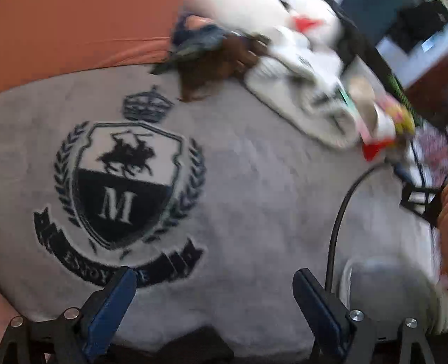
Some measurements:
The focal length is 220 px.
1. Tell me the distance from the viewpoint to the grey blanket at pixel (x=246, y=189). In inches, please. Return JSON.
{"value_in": 6.6}
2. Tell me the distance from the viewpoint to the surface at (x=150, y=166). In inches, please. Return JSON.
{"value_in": 6.2}
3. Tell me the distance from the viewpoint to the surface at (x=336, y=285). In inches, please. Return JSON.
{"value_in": 6.0}
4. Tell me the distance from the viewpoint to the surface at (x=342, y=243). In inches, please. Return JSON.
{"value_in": 6.7}
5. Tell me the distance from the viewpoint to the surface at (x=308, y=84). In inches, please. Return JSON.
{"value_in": 8.0}
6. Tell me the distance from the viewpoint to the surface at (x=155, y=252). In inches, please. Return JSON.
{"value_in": 5.4}
